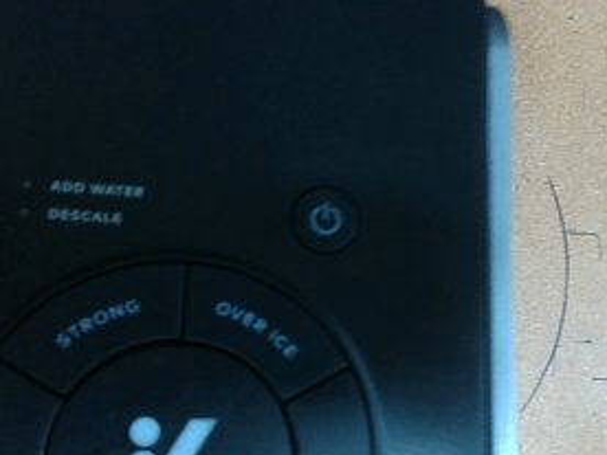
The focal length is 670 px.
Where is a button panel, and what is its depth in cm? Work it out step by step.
Location: (243, 286)
Edge pixels: (187, 286), (329, 374)
Apparent size = √((329 - 187)² + (374 - 286)²) = 167 px
Physical size ≈ 2.8 cm
Depth = focal length × physical size / apparent size = 670 × 2.8 / 167 = 11.2 cm
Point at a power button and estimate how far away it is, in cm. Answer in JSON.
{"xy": [326, 220], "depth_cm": 12.0}
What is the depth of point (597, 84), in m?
0.47
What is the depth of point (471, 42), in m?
0.13
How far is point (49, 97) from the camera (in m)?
0.12
